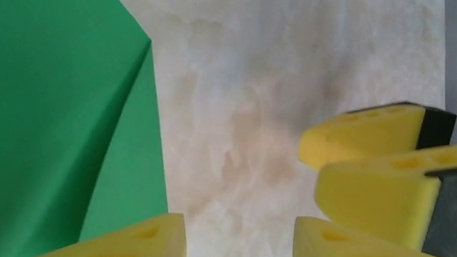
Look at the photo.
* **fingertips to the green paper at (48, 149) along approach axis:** 3.2 centimeters.
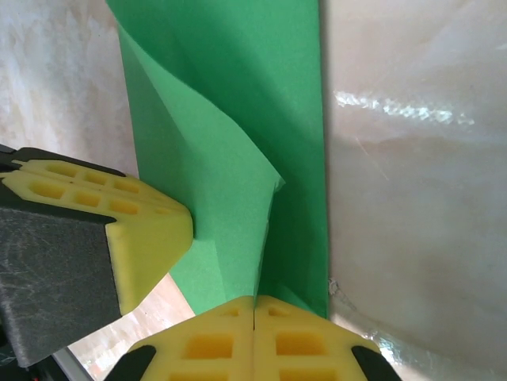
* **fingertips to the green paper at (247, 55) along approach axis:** 3.0 centimeters.
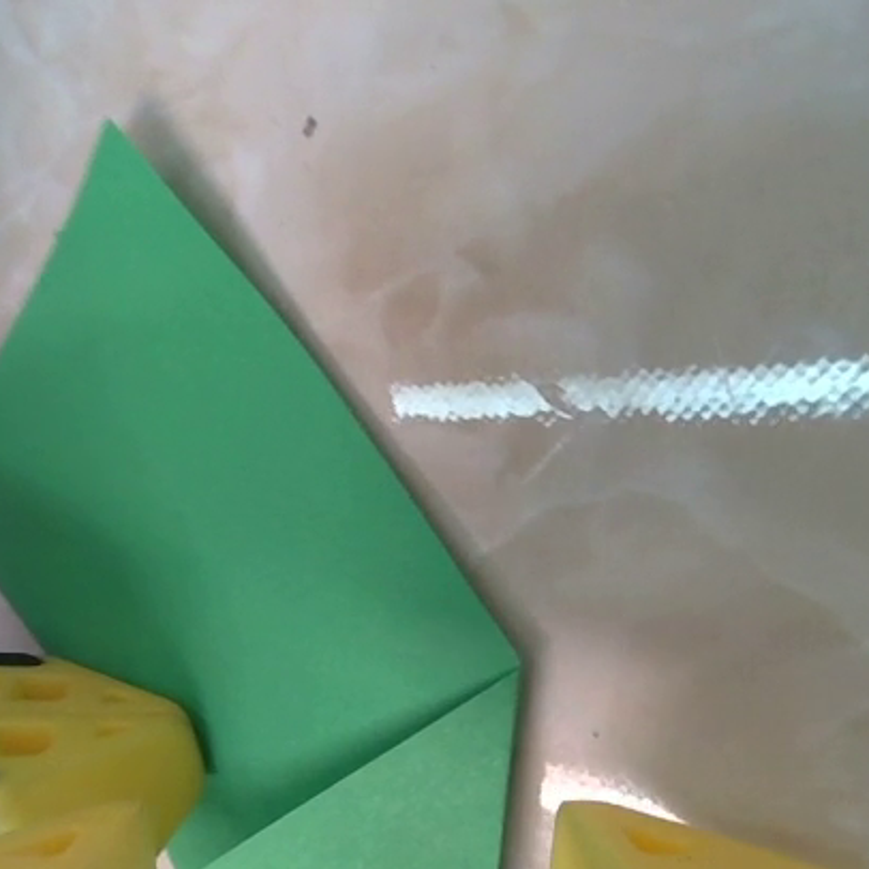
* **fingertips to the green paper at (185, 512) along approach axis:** 6.0 centimeters.
